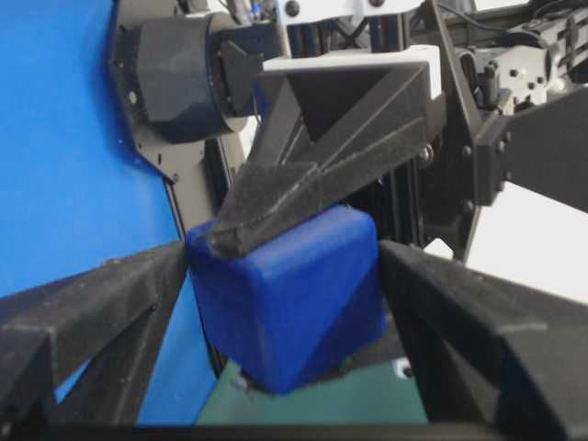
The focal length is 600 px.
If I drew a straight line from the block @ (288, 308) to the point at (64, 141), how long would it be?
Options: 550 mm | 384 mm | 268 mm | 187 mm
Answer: 384 mm
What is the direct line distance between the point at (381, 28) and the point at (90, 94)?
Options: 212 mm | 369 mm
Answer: 369 mm
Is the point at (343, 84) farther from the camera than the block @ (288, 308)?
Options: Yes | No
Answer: Yes
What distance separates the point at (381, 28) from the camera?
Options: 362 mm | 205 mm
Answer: 205 mm
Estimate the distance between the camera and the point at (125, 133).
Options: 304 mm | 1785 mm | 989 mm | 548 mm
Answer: 548 mm
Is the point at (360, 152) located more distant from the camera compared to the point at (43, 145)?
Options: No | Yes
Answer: No
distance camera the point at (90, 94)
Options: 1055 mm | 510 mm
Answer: 510 mm
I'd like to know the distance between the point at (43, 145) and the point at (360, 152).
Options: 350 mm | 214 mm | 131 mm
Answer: 350 mm
